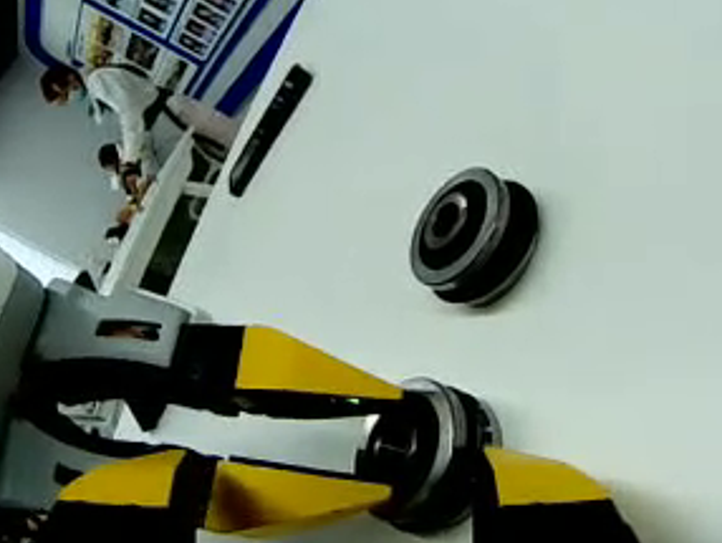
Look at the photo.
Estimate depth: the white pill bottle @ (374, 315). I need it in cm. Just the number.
not in the image
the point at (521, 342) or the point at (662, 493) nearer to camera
point at (662, 493)
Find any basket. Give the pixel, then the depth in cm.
not in view
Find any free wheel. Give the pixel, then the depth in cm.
(475, 233), 15.8 centimeters
